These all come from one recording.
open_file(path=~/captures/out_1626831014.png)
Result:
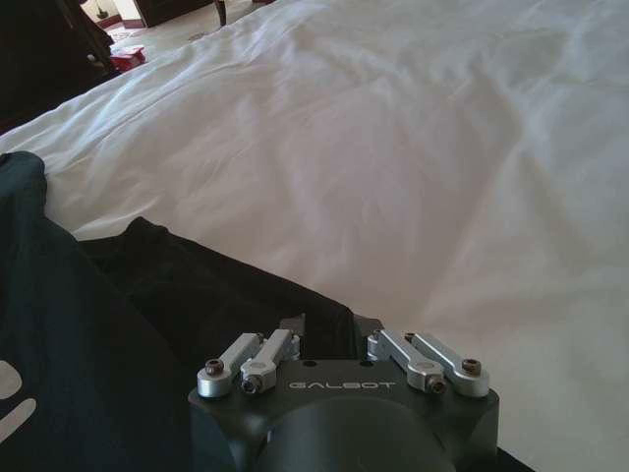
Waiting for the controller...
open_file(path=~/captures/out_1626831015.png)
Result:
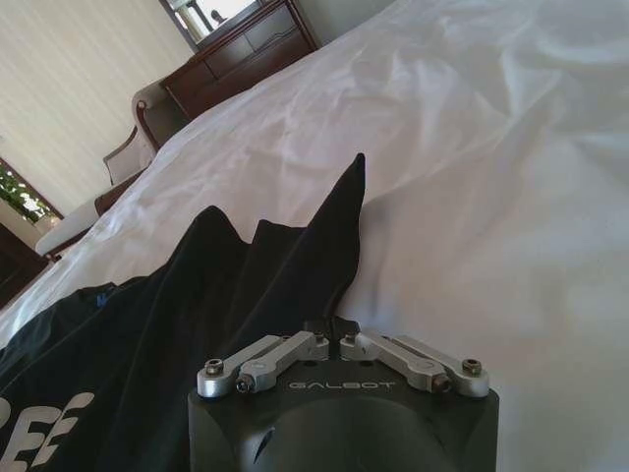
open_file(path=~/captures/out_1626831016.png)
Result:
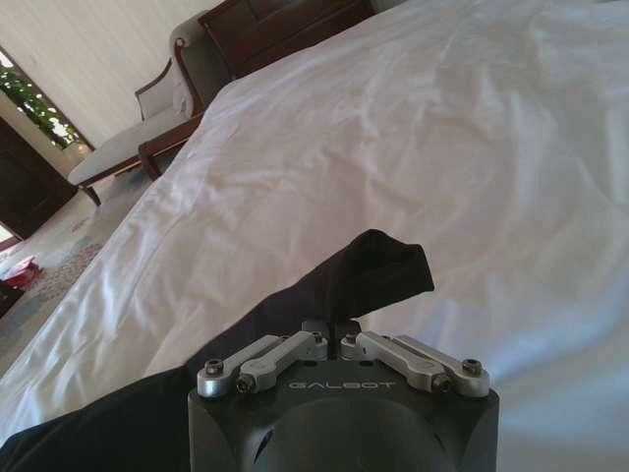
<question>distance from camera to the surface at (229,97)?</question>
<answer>about 54.4 in</answer>
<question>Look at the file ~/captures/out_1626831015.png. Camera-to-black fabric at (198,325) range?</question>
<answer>about 12.0 in</answer>
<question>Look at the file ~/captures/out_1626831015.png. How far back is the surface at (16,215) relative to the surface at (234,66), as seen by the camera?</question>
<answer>about 69.6 in</answer>
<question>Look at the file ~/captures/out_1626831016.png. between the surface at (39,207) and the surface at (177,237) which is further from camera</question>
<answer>the surface at (39,207)</answer>
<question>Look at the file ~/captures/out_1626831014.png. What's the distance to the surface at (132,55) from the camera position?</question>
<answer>about 120.5 in</answer>
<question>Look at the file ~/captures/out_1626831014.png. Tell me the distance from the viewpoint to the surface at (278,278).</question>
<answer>about 9.6 in</answer>
